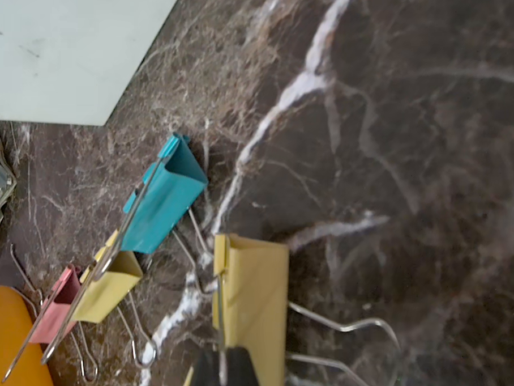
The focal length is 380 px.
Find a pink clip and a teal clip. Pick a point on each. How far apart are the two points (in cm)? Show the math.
Pink clip: pixel (48, 330), depth: about 23.2 cm
Teal clip: pixel (177, 186), depth: about 15.1 cm
Offset in the image plane: about 12.4 cm
Depth offset = 23.2 - 15.1 = 8.1 cm
Straight-line distance = sqrt(offset in the image plane^2 + depth offset^2) = sqrt(12.4^2 + 8.1^2) = 14.8 cm
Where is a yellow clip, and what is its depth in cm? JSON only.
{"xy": [248, 261], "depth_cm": 11.6}
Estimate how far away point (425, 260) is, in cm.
10.4
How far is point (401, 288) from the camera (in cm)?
10.8
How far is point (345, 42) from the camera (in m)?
0.12
